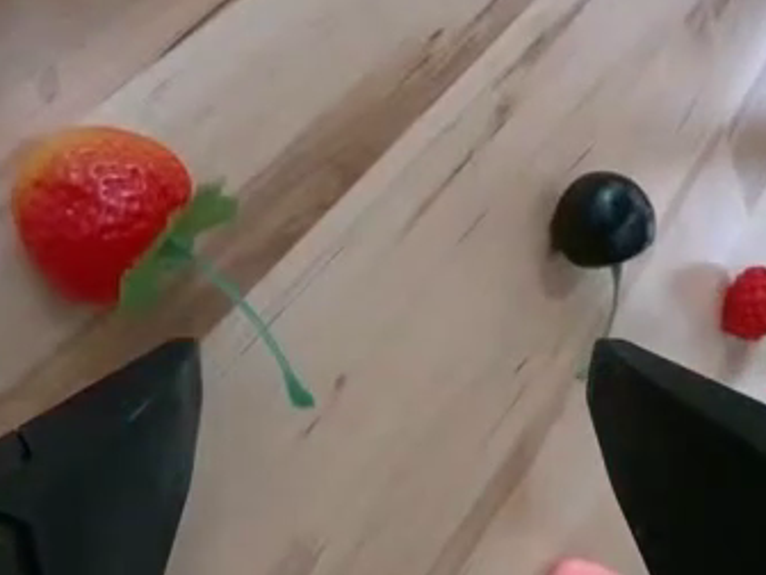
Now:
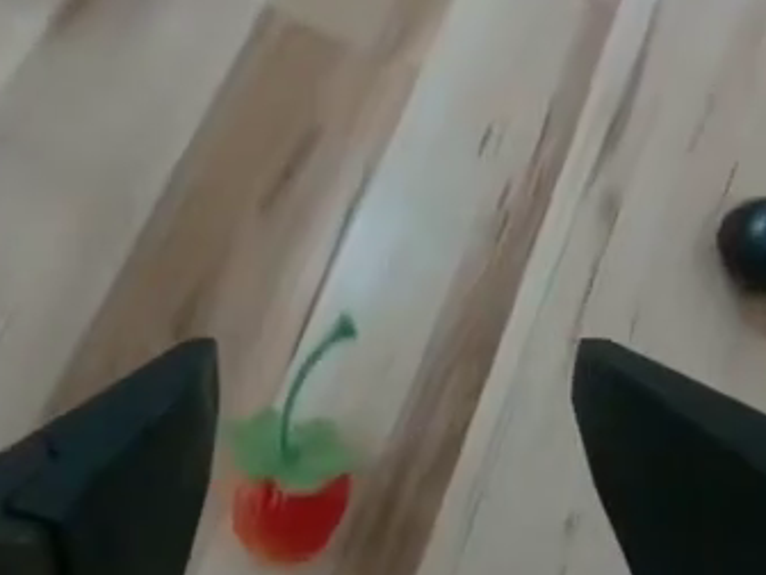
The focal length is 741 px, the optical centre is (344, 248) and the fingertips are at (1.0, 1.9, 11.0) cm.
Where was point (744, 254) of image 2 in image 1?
[584, 213]
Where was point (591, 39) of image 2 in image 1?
out of view
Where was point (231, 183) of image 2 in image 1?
out of view
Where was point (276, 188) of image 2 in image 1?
out of view
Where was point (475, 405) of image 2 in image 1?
[318, 218]
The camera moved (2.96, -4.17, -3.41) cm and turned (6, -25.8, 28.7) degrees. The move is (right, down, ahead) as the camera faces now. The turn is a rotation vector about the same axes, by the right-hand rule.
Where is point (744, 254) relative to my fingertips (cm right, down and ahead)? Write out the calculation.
In image 1: (584, 213)
Lens distortion: small
Without the rotation = (584, 213) rotated by (-6, 25.8, -28.7) degrees = (984, 48)
Disparity in x = 984 − 744 = 240 px
Pixels from centre = 984 − 344 = 640 px
Depth = (focal length × move right − pixels from centre × move ahead) ÷ disparity = (741 × 2.96 − 640 × (-3.41)) ÷ 240 = (2193.36 − (-2182.4)) ÷ 240 = 4375.76 ÷ 240 = 18.2 cm
Right of the camera = (x − centre x) × depth ÷ focal length = (744 − 344) × 18.2 ÷ 741 = 9.8 cm
Down from the camera = (y − centre y) × depth ÷ focal length = (254 − 248) × 18.2 ÷ 741 = 0.1 cm
From the fingertips = (right, down, depth) − fingertips = (9.8, 0.1, 18.2) − (1.0, 1.9, 11.0) = (8.8, -1.8, 7.2) cm
Between the fingers? no
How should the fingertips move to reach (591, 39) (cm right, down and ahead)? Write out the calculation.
In image 1: out of view, so can't triangulate
Depth by eye ≈ 20.7 cm
Right of the camera = (x − centre x) × depth ÷ focal length = (591 − 344) × 20.7 ÷ 741 = 6.9 cm
Down from the camera = (y − centre y) × depth ÷ focal length = (39 − 248) × 20.7 ÷ 741 = -5.8 cm
From the fingertips = (right, down, depth) − fingertips = (6.9, -5.8, 20.7) − (1.0, 1.9, 11.0) = (5.9, -7.7, 9.7) cm
Between the fingers? no
